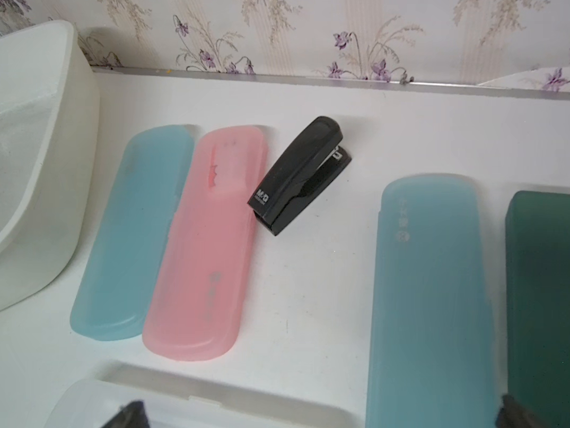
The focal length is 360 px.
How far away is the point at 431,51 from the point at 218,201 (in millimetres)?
266

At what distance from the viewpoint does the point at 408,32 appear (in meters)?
0.366

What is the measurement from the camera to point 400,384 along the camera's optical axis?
21.8 cm

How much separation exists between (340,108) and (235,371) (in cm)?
26.5

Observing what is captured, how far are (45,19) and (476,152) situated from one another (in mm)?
622

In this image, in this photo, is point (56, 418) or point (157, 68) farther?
point (157, 68)

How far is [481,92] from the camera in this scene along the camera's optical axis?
14.27 inches

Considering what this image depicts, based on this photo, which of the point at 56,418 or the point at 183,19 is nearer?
the point at 56,418

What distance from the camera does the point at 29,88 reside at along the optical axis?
52.7 centimetres

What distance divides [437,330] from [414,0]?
289 millimetres

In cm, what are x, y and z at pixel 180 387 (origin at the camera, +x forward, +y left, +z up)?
(27.2, 7.7, -12.1)

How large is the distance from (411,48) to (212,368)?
0.351 m

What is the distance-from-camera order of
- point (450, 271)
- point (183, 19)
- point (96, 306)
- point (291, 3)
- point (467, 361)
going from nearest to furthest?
point (467, 361) → point (450, 271) → point (96, 306) → point (291, 3) → point (183, 19)

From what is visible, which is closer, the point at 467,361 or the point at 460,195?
the point at 467,361

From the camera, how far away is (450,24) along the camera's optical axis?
1.123ft

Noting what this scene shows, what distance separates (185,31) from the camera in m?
0.477

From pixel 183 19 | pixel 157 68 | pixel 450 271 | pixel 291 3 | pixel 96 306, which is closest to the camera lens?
pixel 450 271

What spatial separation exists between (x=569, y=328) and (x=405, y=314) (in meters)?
0.096

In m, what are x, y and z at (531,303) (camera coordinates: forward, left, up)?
(0.213, -0.157, -0.053)

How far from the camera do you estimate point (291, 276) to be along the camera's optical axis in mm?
295

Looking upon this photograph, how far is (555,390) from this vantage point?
0.614 feet

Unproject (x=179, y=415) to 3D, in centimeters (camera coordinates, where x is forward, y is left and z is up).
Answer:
(26.0, 7.4, -13.5)

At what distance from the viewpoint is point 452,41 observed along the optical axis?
35.3cm
